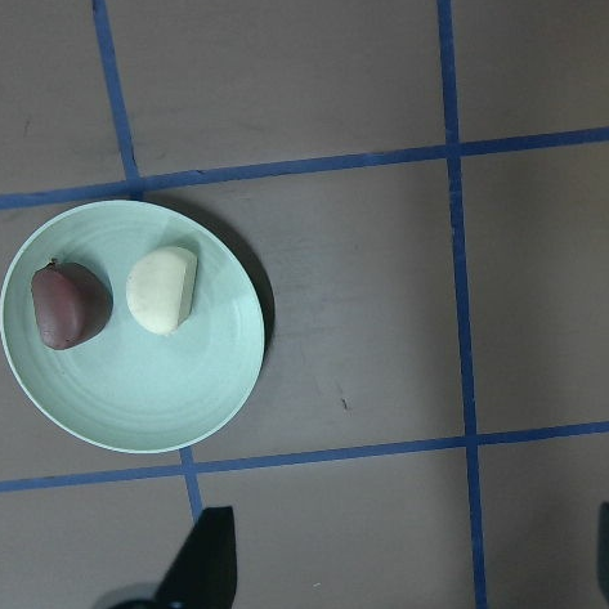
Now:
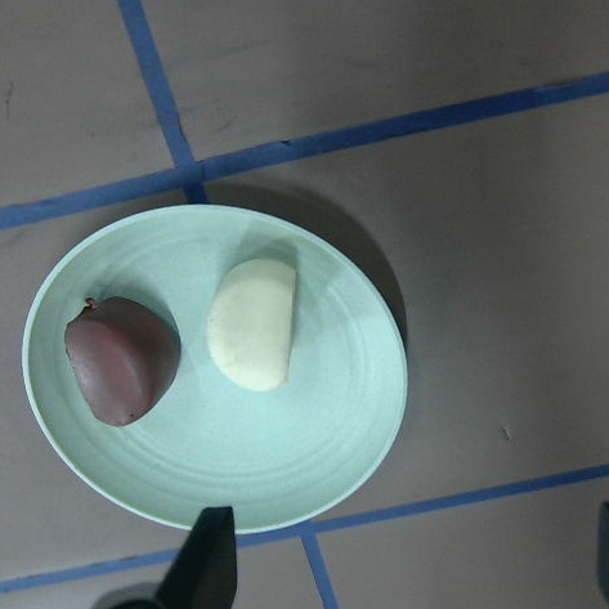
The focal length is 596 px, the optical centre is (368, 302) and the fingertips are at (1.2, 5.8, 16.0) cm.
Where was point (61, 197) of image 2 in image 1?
[48, 192]
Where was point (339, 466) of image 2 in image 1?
[215, 411]
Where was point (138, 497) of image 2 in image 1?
[65, 416]
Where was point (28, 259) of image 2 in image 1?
[19, 232]
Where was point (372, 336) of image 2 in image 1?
[246, 311]
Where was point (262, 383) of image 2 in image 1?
[159, 326]
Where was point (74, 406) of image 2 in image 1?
[30, 337]
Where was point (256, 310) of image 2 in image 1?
[160, 273]
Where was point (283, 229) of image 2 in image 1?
[190, 226]
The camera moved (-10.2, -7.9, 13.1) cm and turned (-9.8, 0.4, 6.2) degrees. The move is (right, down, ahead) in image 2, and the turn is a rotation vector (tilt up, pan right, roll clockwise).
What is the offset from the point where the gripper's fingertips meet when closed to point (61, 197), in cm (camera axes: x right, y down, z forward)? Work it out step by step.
Match in image 1: (48, 192)
Lens distortion: small
With the camera's turn undone = (48, 192) rotated by (9.8, -0.4, -6.2) degrees = (13, 120)
Disparity in y = 120 - 197 = -77 px
Pixels from centre = 120 - 302 = -182 px
Depth = (focal length * move down - pixels from centre * move ahead) / disparity = (596 * (-7.9) - (-182) * 13.1) / (-77) = (-4708.4 - (-2384.2)) / (-77) = -2324.2 / (-77) = 30.2 cm
Right of the camera = (x - centre x) * depth / focal length = (61 - 368) * 30.2 / 596 = -15.6 cm
Down from the camera = (y - centre y) * depth / focal length = (197 - 302) * 30.2 / 596 = -5.3 cm
From the fingertips = (right, down, depth) - fingertips = (-15.6, -5.3, 30.2) - (1.2, 5.8, 16.0) = (-16.8, -11.1, 14.2) cm
If I closed now, would that point be between the fingertips? no
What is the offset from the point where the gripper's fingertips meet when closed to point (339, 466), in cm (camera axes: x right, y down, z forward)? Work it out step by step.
Match in image 1: (215, 411)
Lens distortion: small
With the camera's turn undone = (215, 411) rotated by (9.8, -0.4, -6.2) degrees = (220, 324)
Disparity in y = 324 - 466 = -142 px
Pixels from centre = 324 - 302 = 22 px
Depth = (focal length * move down - pixels from centre * move ahead) / disparity = (596 * (-7.9) - 22 * 13.1) / (-142) = (-4708.4 - 288.2) / (-142) = -4996.6 / (-142) = 35.2 cm
Right of the camera = (x - centre x) * depth / focal length = (339 - 368) * 35.2 / 596 = -1.7 cm
Down from the camera = (y - centre y) * depth / focal length = (466 - 302) * 35.2 / 596 = 9.7 cm
From the fingertips = (right, down, depth) - fingertips = (-1.7, 9.7, 35.2) - (1.2, 5.8, 16.0) = (-2.9, 3.9, 19.2) cm
If I closed now, would that point be between the fingertips? no
